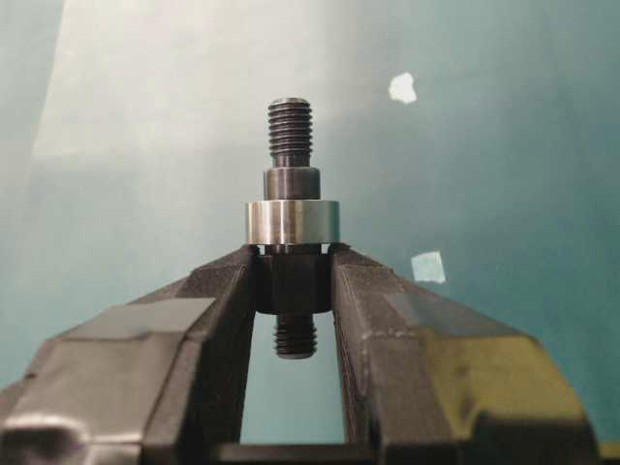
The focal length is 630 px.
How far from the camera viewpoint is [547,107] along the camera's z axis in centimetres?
27.0

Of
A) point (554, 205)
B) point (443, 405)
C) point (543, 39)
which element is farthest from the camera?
point (543, 39)

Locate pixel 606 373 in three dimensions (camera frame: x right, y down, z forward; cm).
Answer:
(10.3, 4.5, 21.6)

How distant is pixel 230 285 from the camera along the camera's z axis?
0.114m

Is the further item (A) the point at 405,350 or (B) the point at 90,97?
(B) the point at 90,97

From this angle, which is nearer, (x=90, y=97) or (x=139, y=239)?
(x=139, y=239)

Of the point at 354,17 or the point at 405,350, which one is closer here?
the point at 405,350

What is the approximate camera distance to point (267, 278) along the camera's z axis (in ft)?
0.507

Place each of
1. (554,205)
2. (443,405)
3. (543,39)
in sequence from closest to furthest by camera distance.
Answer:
1. (443,405)
2. (554,205)
3. (543,39)

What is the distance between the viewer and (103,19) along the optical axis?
34.2cm

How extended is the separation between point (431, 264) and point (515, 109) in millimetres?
82

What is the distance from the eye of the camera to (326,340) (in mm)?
239

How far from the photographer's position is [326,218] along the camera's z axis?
0.511ft

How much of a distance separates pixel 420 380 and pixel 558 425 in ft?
0.050

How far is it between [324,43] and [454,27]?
6.3cm

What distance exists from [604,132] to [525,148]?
0.032 m

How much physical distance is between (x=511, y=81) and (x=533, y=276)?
94 millimetres

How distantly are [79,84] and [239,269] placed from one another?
0.783 ft

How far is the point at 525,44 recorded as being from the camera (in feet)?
0.942

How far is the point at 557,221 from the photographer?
0.246 metres

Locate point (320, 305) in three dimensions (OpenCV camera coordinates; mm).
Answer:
(3, 16, 154)

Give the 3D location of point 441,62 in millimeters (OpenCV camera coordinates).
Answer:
(62, -83, 290)

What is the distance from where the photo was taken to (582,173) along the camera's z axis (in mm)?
253
